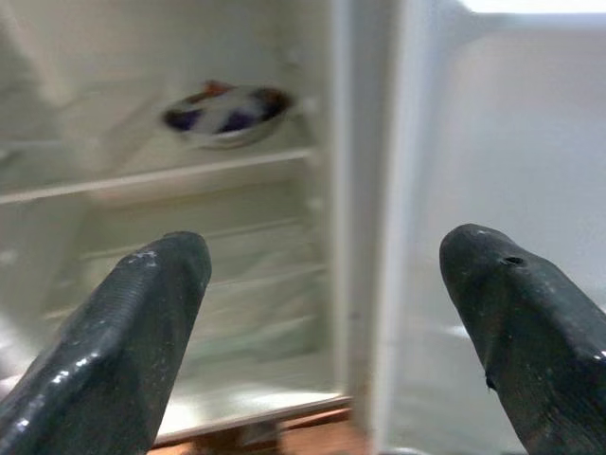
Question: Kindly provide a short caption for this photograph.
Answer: A robotic gripper faces an open refrigerator holding a single dish.

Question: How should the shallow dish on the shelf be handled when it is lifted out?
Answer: Grip the rim gently and keep it level.

Question: At what distance from the camera does the shallow patterned bowl located at (225, 113) appear in meters? Round it. Number only.
Answer: 0.48

Question: Tell me the distance from the camera to the spot at (132, 295). (Unit: meters) Round it. Number only.
Answer: 0.07

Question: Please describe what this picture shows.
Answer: Two dark gripper fingers are positioned before an open, mostly empty white refrigerator, in which a shallow dish with dark and reddish colours rests on a shelf.

Question: camera distance: the spot at (409, 400) less than the spot at (501, 302)?
Answer: nope

Question: Say the depth of the spot at (151, 174). (Unit: meters) Round it. Number only.
Answer: 0.44

